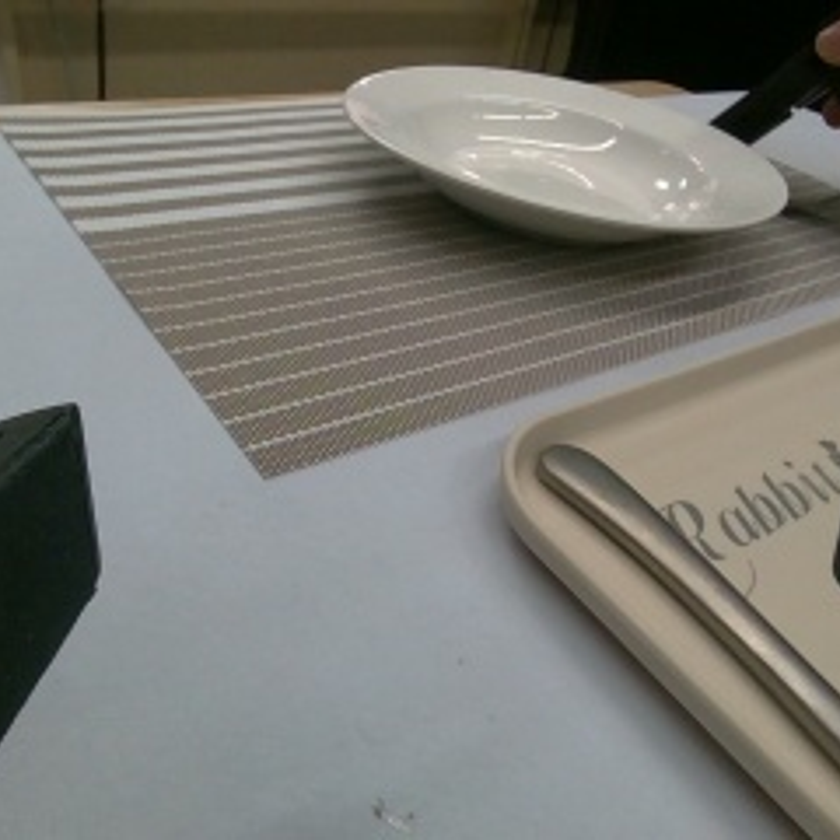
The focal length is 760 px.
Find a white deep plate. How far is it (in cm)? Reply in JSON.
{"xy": [582, 166], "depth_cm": 41.9}
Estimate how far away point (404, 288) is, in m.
0.29
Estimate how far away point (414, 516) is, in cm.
19.8
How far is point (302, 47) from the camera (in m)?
1.65
